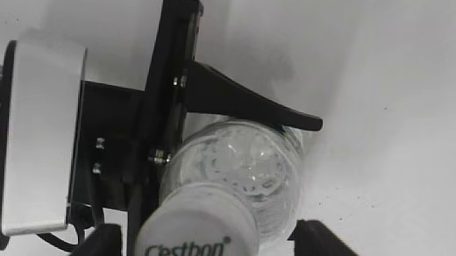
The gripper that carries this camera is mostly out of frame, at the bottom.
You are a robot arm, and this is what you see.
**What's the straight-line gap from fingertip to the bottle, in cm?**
4.5 cm

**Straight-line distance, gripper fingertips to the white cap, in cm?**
4.3 cm

